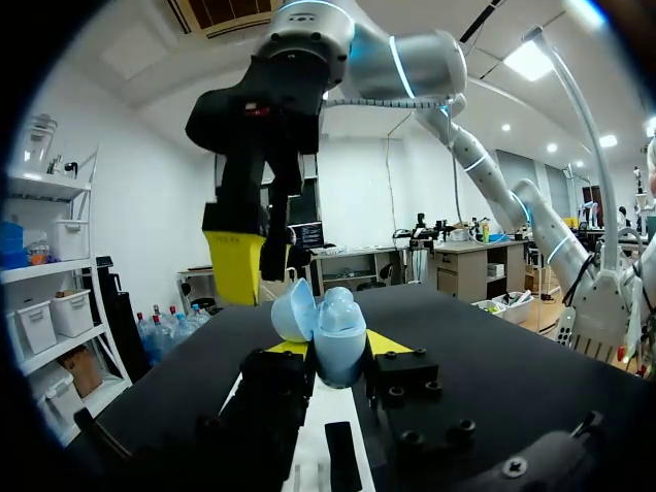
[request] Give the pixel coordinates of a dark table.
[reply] x=483, y=339
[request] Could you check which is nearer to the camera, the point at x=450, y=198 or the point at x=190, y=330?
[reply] the point at x=190, y=330
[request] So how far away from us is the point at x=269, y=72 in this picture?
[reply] ~0.12 m
